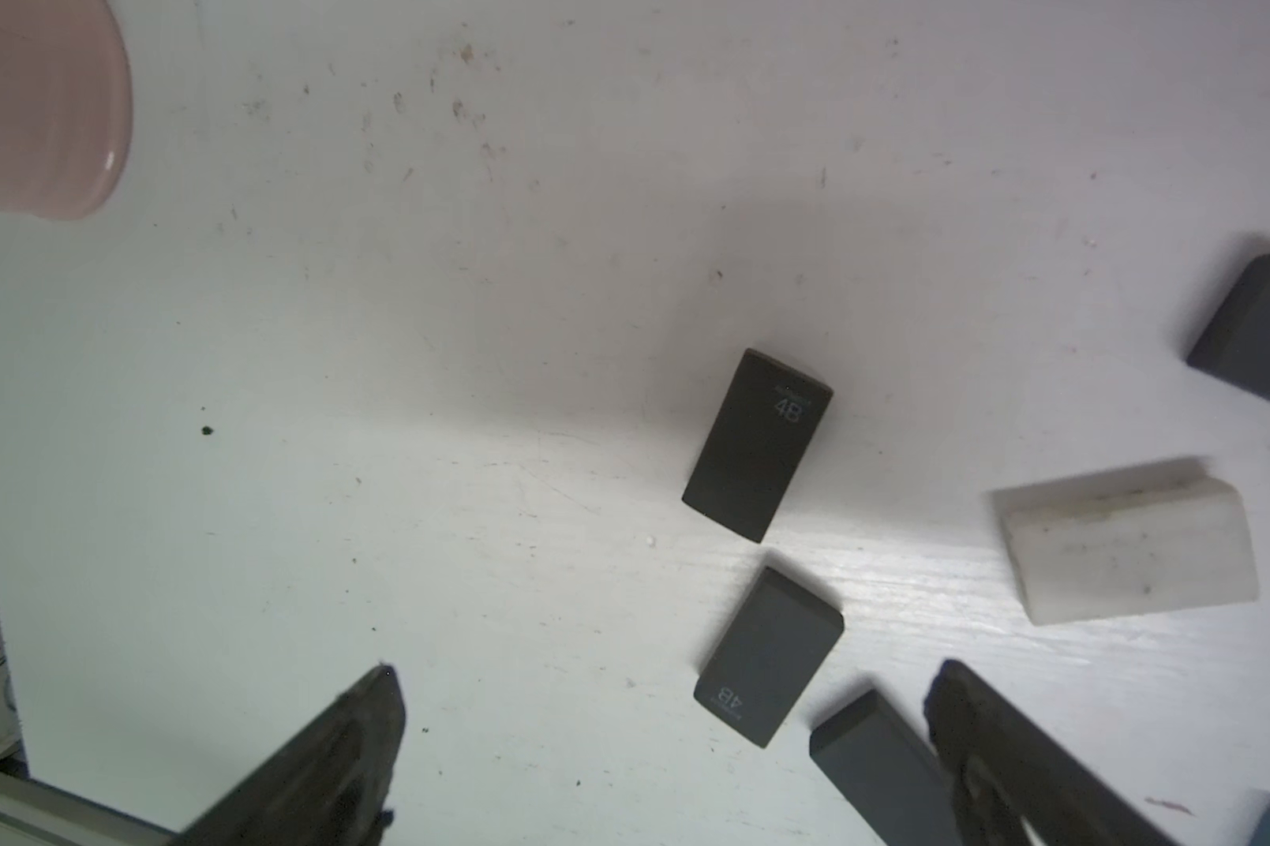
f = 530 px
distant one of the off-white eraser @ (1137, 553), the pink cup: The pink cup
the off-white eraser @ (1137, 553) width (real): 1.0 inches
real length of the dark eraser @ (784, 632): 1.8 inches
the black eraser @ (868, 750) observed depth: 5.7 inches
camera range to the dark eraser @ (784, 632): 5.8 inches
